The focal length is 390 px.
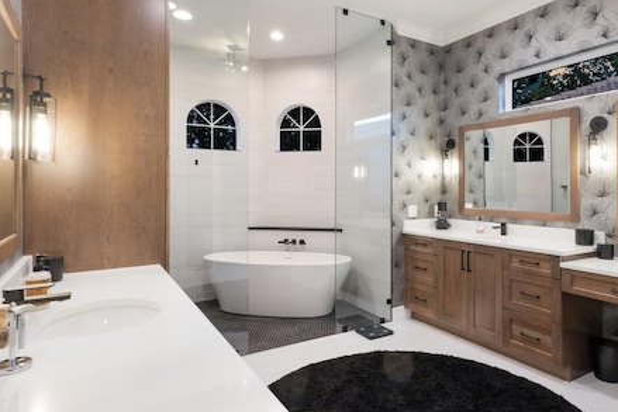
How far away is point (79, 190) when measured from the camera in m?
2.18

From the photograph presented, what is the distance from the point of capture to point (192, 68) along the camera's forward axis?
3.32m

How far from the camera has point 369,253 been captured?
13.4ft

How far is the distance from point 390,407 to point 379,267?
1.71m

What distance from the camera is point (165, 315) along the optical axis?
59.8 inches

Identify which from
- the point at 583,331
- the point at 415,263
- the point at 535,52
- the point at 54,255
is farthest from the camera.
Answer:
the point at 415,263

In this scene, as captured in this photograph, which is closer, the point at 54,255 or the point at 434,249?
the point at 54,255

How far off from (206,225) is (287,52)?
2855 millimetres

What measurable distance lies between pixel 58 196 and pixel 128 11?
1.04 meters

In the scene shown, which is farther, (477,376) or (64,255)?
(477,376)

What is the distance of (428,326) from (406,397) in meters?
1.36

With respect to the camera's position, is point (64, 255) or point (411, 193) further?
point (411, 193)

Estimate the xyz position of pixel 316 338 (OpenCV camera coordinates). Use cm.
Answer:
(9, 117, 368)

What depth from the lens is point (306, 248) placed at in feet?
17.4

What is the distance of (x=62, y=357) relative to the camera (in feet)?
3.95

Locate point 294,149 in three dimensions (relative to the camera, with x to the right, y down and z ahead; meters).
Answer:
(-0.17, -0.81, 5.54)

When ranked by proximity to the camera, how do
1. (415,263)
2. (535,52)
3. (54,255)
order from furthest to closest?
(415,263), (535,52), (54,255)

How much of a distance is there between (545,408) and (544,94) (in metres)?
2.50

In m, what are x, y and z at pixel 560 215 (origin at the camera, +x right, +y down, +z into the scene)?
(2.17, 0.09, 3.15)

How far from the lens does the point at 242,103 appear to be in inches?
138

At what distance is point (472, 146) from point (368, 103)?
1.20m

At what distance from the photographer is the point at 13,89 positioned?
1.71m

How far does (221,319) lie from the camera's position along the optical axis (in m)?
3.51
